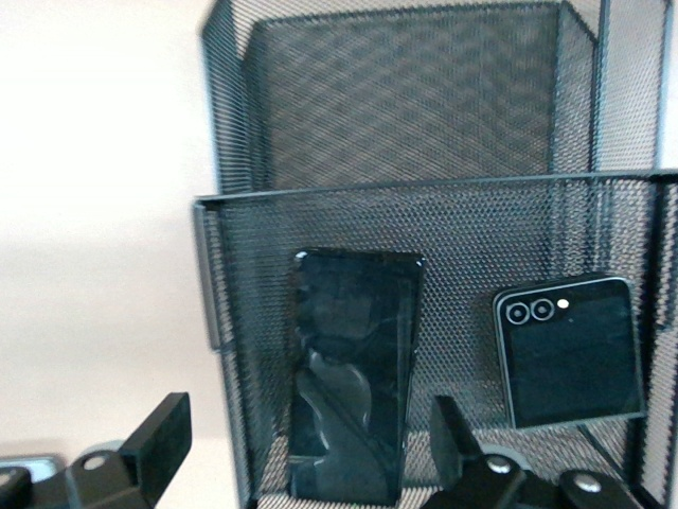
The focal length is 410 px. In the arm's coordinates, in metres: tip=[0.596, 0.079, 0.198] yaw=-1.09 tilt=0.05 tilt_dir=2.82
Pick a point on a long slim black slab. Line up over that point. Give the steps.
Long slim black slab: pixel (354, 371)
Going straight down, the gripper lands at: (325, 345)
Error right in the picture ≈ 0.017 m
Error up in the picture ≈ -0.015 m
Picture right, in the arm's axes = (cos(yaw), sin(yaw)) = (cos(-1.09), sin(-1.09)) = (0.462, -0.887)
Picture up, in the arm's axes = (-sin(yaw), cos(yaw)) = (0.887, 0.462)
Move = error right · picture right + error up · picture up = 0.017 · (0.462, -0.887) + (-0.015) · (0.887, 0.462) = (-0.005, -0.022) m
New position = tip + move = (0.596, 0.079) + (-0.005, -0.022) = (0.591, 0.057) m
Distance to move = √((-0.005)² + (-0.022)²) = 0.023 m
Already lined up (within 0.02 m)? 0.023 ≥ 0.02, so no
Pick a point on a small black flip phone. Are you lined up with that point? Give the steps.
Small black flip phone: pixel (571, 350)
Going straight down, the gripper lands at: (325, 345)
Error right in the picture ≈ 0.136 m
Error up in the picture ≈ -0.002 m
Picture right, in the arm's axes = (cos(yaw), sin(yaw)) = (cos(-1.09), sin(-1.09)) = (0.462, -0.887)
Picture up, in the arm's axes = (-sin(yaw), cos(yaw)) = (0.887, 0.462)
Move = error right · picture right + error up · picture up = 0.136 · (0.462, -0.887) + (-0.002) · (0.887, 0.462) = (0.061, -0.122) m
New position = tip + move = (0.596, 0.079) + (0.061, -0.122) = (0.657, -0.043) m
Distance to move = √(0.061² + (-0.122)²) = 0.136 m
Lined up (within 0.02 m)? 0.136 ≥ 0.02, so no
